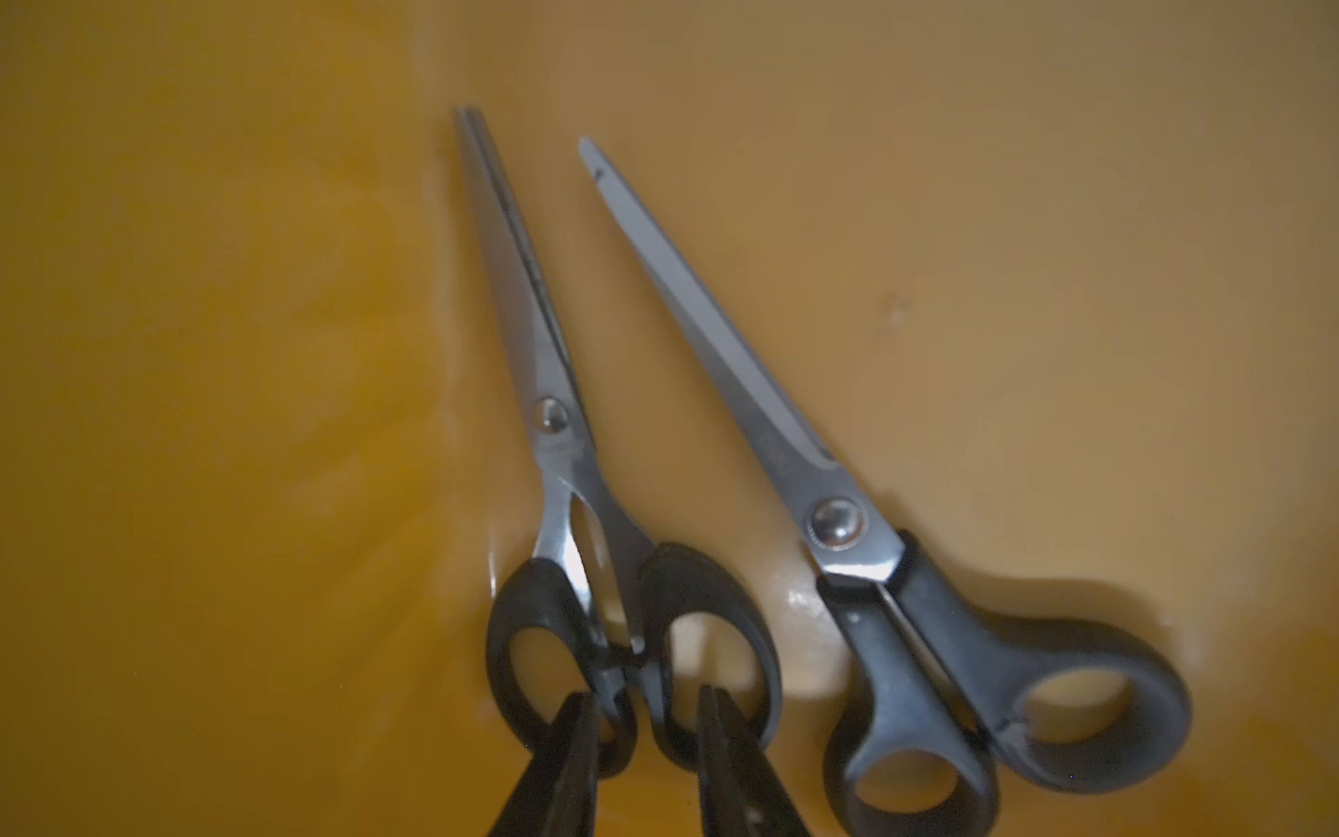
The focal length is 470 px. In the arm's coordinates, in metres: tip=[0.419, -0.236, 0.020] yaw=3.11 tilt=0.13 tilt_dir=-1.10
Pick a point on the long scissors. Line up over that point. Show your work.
Long scissors: at (997, 655)
Where the gripper would land: (656, 676)
Gap right in the image ~ 0.061 m
Gap up in the image ~ 0.017 m
Image right, in the arm's axes = (cos(yaw), sin(yaw)) = (cos(3.11), sin(3.11)) = (-1.000, 0.032)
Image up, in the arm's axes = (-sin(yaw), cos(yaw)) = (-0.032, -1.000)
Move = gap right * image right + gap up * image up = 0.061 * (-1.000, 0.032) + 0.017 * (-0.032, -1.000) = (-0.062, -0.015) m
Target = tip + move = (0.419, -0.236) + (-0.062, -0.015) = (0.357, -0.251) m
Distance to move = sqrt((-0.062)**2 + (-0.015)**2) = 0.064 m
Lined up to begin with (within 0.02 m)? 0.064 >= 0.02, so no
